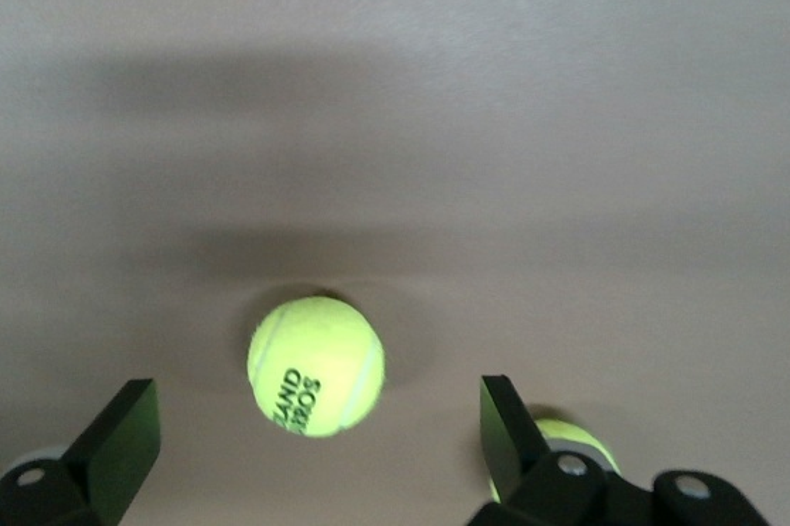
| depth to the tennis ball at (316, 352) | 25.5 centimetres. |
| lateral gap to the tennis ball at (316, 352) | Left by 0.7 centimetres. |
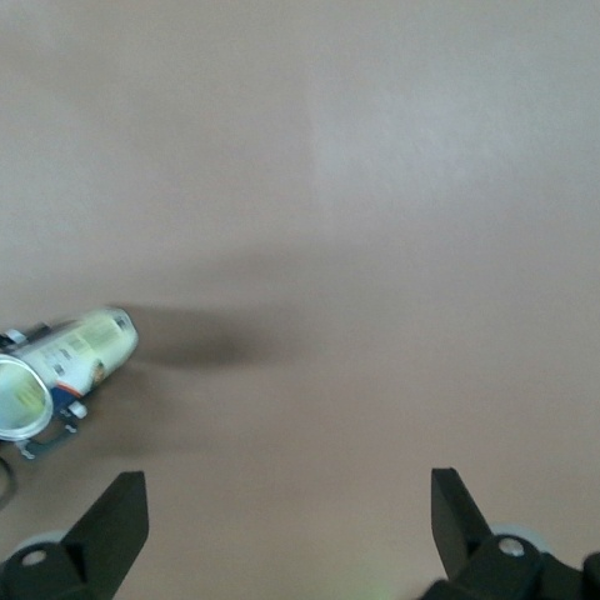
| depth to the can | 45.4 centimetres. |
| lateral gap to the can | Left by 27.8 centimetres. |
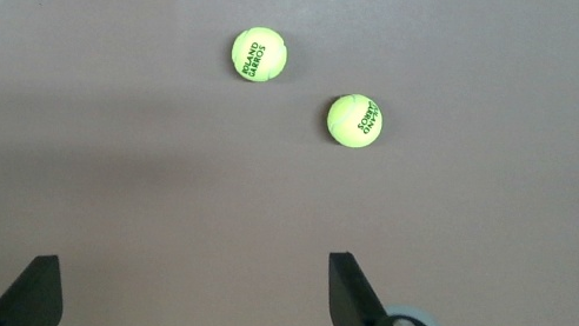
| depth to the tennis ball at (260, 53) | 54.6 centimetres. |
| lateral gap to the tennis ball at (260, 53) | Right by 5.7 centimetres. |
